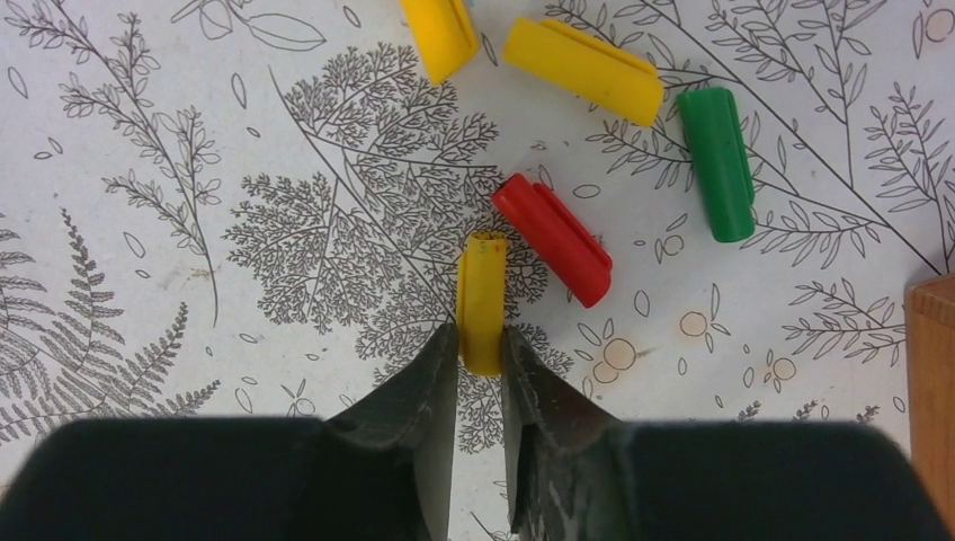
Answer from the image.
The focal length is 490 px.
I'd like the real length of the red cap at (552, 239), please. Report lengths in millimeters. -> around 42 mm
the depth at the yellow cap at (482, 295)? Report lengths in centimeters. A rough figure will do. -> around 14 cm
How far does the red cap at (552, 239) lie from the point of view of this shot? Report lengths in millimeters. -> around 134 mm
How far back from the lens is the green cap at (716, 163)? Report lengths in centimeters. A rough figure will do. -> around 13 cm
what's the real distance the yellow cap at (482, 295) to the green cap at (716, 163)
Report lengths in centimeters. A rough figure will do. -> around 7 cm
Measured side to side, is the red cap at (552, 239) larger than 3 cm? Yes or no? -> no
